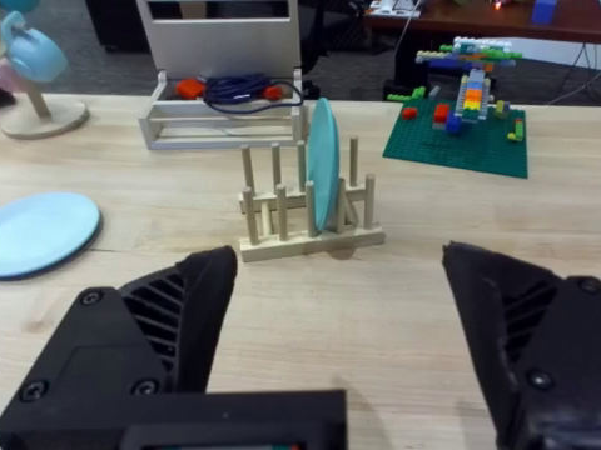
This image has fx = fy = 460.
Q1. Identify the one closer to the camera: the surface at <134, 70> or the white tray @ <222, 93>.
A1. white tray @ <222, 93>

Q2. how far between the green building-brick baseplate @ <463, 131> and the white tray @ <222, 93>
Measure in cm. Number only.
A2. 29.8

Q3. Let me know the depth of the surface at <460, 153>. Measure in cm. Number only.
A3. 52.0

